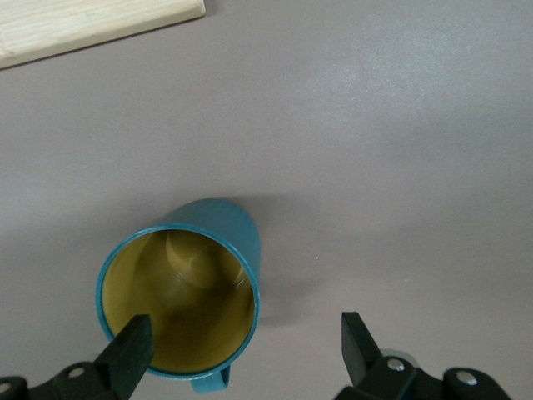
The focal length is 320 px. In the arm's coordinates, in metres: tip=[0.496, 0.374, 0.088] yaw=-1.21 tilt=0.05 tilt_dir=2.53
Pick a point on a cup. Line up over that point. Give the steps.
Cup: pixel (179, 301)
Where the gripper would land: (247, 318)
Gap right in the picture ≈ -0.054 m
Gap up in the picture ≈ -0.019 m (measured in the arm's xy plane; from this camera angle, the point appears above the landing spot)
Picture right, in the arm's axes = (cos(yaw), sin(yaw)) = (cos(-1.21), sin(-1.21)) = (0.353, -0.936)
Picture up, in the arm's axes = (-sin(yaw), cos(yaw)) = (0.936, 0.353)
Move = gap right * picture right + gap up * picture up = -0.054 * (0.353, -0.936) + (-0.019) * (0.936, 0.353) = (-0.037, 0.044) m
New position = tip + move = (0.496, 0.374) + (-0.037, 0.044) = (0.459, 0.418) m
Distance to move = sqrt((-0.037)^2 + 0.044^2) = 0.057 m
Lined up before moving (within 0.02 m)? 0.057 >= 0.02, so no
